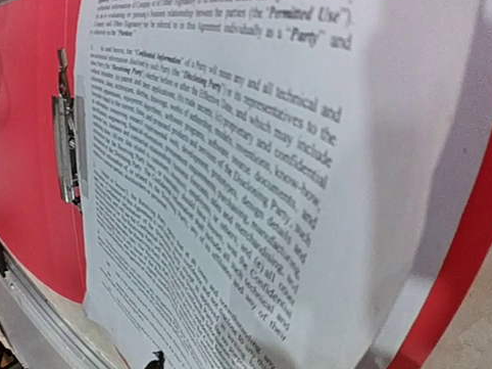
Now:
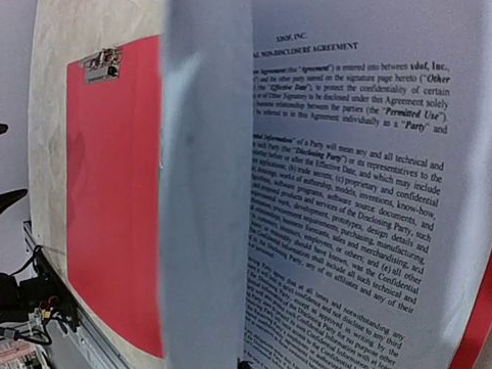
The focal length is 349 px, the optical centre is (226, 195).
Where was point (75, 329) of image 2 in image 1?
[3, 274]
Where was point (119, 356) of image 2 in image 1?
[47, 301]
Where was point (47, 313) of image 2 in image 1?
out of view
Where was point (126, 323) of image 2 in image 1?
[45, 269]
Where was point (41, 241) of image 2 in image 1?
out of view
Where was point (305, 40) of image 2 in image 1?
out of view
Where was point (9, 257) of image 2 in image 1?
out of view
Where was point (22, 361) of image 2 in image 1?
out of view
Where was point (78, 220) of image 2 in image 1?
out of view
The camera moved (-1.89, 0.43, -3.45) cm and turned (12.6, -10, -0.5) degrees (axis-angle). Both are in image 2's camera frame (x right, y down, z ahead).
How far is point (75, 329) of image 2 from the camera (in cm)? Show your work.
Same point in image 1: (3, 274)
Lens distortion: too large to triangulate
Estimated depth ≈ 54.3 cm
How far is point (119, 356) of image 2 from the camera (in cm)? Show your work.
Same point in image 1: (47, 301)
Lens distortion: too large to triangulate
Estimated depth ≈ 43.2 cm
